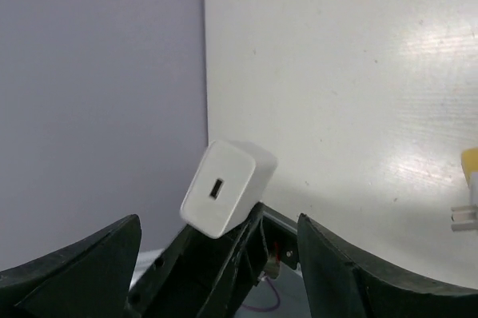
(1) Ignoring the half of the frame that the plug at pixel [464, 216] is missing from, which half remains to look at, right or left?
Solution: right
(2) If this photo were cropped to just its left half, would most of the plug at pixel [464, 216] survive the crop?
Solution: no
(3) Were the two exactly the same model, which would appear bigger in this gripper's view, the white socket adapter at pixel [235, 170] or the plug at pixel [464, 216]?
Solution: the white socket adapter
